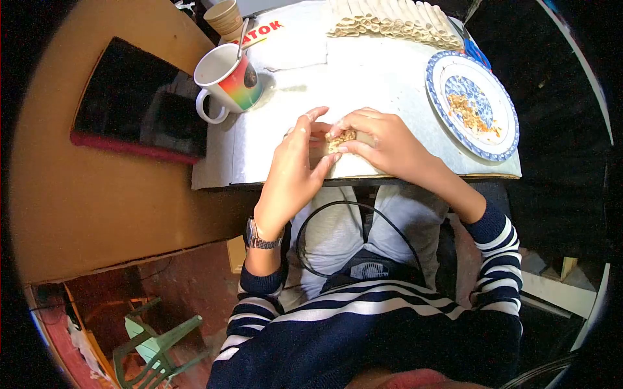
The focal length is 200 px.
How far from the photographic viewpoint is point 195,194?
300 millimetres

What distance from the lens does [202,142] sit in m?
0.30

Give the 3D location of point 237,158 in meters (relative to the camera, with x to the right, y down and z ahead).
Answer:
(-0.117, -0.059, 0.295)

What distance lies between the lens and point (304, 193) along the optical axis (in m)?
0.23

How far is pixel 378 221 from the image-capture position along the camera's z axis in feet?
1.50

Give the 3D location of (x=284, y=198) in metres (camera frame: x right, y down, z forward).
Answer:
(-0.030, 0.002, 0.219)

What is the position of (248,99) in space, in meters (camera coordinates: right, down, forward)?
(-0.099, -0.151, 0.275)

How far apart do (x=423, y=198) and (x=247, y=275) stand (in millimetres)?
361

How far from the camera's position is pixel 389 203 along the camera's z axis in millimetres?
419

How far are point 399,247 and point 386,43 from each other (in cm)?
42.9

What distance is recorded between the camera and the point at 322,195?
0.38 metres

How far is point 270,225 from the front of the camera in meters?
0.23

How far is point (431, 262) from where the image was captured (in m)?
0.39

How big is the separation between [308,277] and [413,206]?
0.892 ft

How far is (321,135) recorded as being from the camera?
26.3cm
